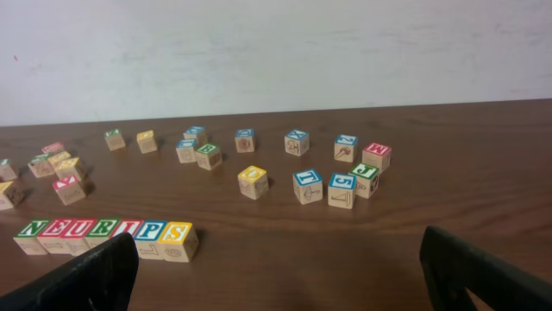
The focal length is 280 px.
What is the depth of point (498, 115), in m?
0.515
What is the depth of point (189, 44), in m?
0.578
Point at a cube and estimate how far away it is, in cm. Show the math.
Position in the image: (341, 185)
Endpoints: (339, 206), (344, 174)
Apparent size = √((344 − 339)² + (206 − 174)²) = 32 px
Real size ≈ 4.1 cm
Depth = focal length × real size / apparent size = 280 × 4.1 / 32 = 35.9 cm
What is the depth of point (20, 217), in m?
0.402
